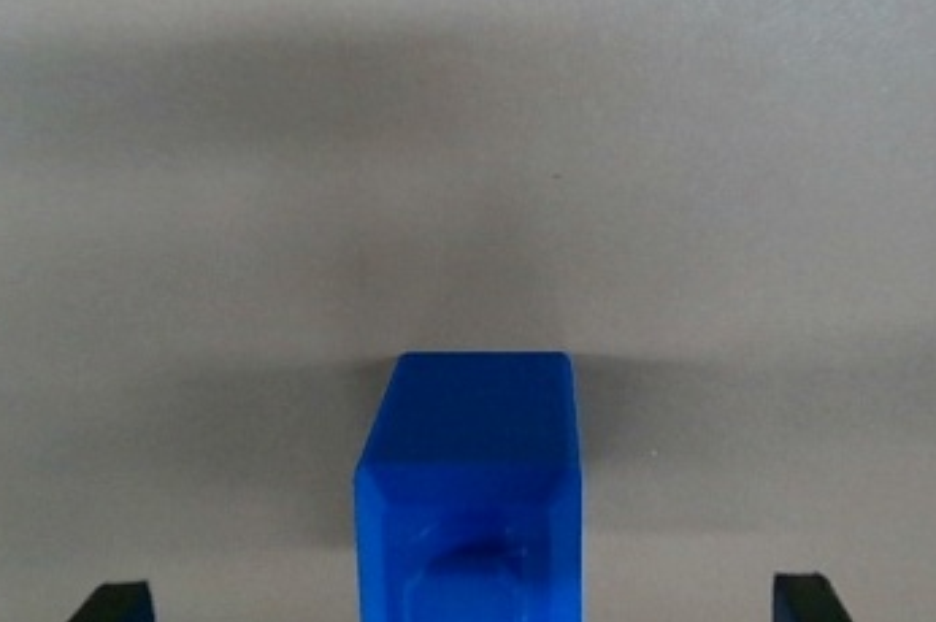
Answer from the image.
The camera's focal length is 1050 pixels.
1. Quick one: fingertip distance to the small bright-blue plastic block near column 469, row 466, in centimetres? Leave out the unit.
5.3
